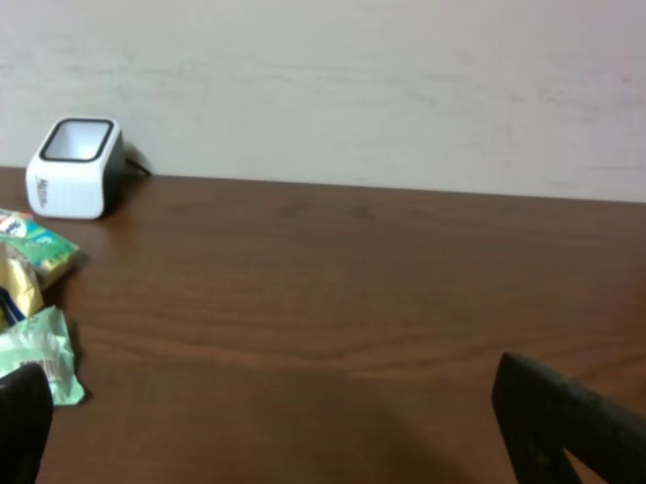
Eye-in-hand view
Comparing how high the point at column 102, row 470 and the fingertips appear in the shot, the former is lower.
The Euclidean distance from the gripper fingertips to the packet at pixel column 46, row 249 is 14.0 inches.
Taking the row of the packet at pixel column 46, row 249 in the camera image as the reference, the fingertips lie below it.
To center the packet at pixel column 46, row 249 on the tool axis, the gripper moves 7.7 inches to the left and 3.9 inches down.
